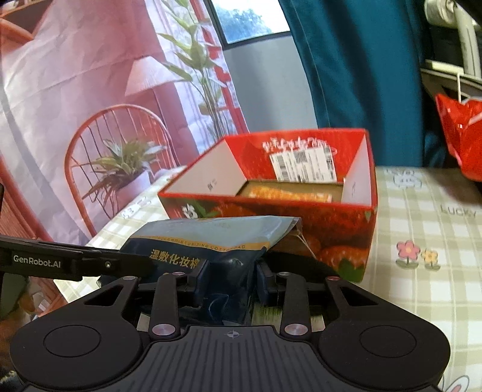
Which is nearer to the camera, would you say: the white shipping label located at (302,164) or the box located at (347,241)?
The box.
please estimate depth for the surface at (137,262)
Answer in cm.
16.2 centimetres.
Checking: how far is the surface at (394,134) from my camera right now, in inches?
15.8 inches.
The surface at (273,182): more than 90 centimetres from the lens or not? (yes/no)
No.
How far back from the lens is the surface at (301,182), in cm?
45.8 centimetres.
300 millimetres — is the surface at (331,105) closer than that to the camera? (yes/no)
No.
